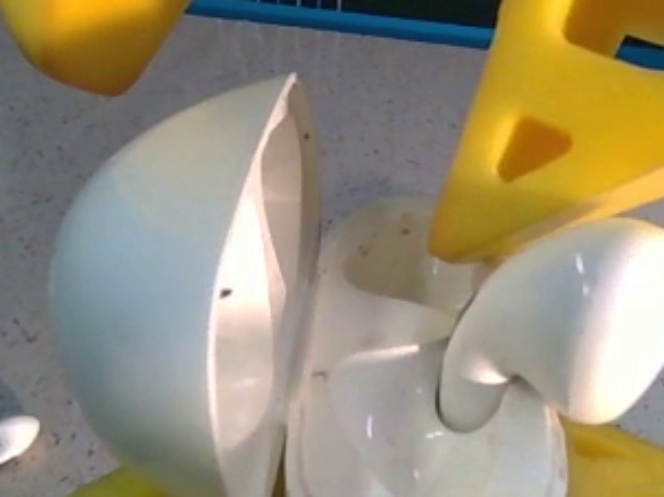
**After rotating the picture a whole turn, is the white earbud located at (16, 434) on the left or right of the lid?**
left

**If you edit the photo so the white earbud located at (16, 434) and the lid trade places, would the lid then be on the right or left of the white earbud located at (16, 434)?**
left

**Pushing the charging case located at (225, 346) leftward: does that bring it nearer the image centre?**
no

